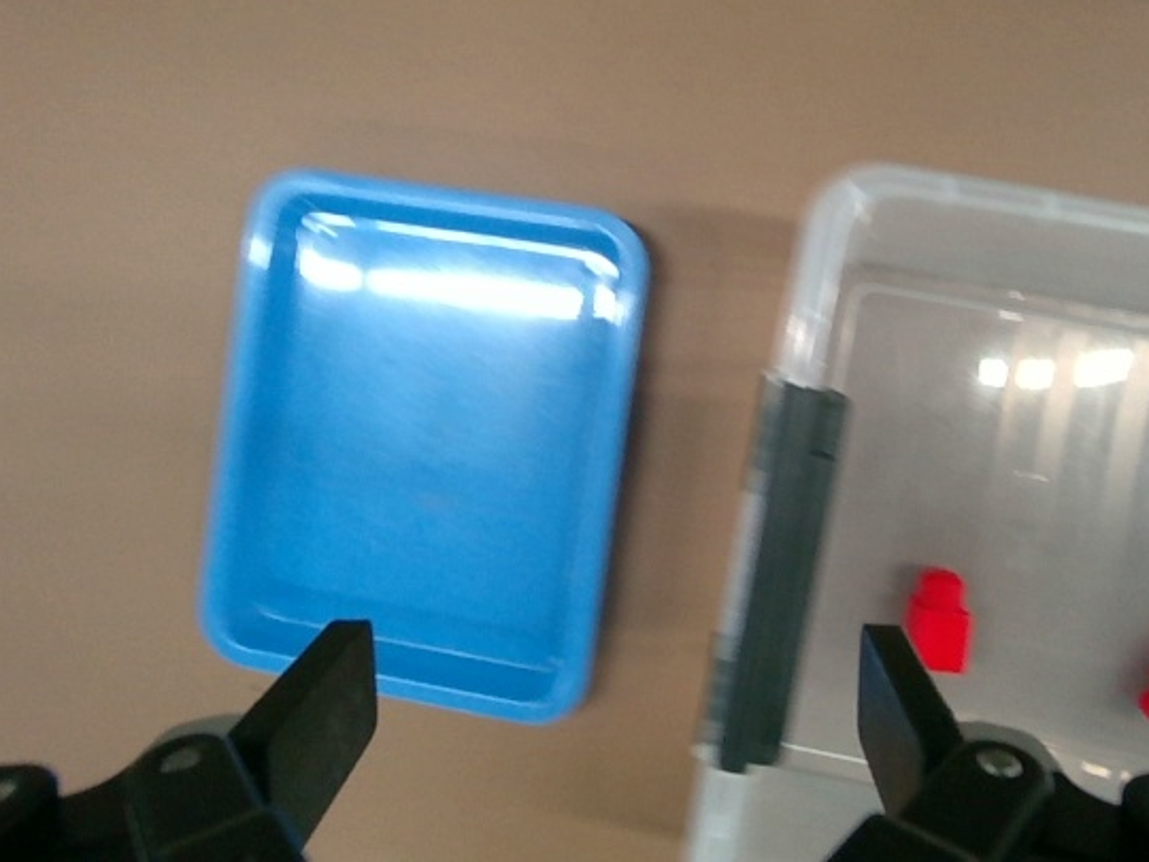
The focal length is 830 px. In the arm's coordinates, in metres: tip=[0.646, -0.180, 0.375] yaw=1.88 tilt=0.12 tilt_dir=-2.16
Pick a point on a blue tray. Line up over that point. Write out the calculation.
Blue tray: at (418, 439)
Spot straight below the gripper: (700, 459)
Gap right in the image ~ -0.191 m
Gap up in the image ~ 0.017 m
Image right, in the arm's axes = (cos(yaw), sin(yaw)) = (cos(1.88), sin(1.88)) = (-0.304, 0.953)
Image up, in the arm's axes = (-sin(yaw), cos(yaw)) = (-0.953, -0.304)
Move = gap right * image right + gap up * image up = -0.191 * (-0.304, 0.953) + 0.017 * (-0.953, -0.304) = (0.042, -0.187) m
Goal = tip + move = (0.646, -0.180) + (0.042, -0.187) = (0.688, -0.367) m
Distance to move = sqrt(0.042**2 + (-0.187)**2) = 0.192 m
Lined up before moving (within 0.02 m)? 0.192 >= 0.02, so no
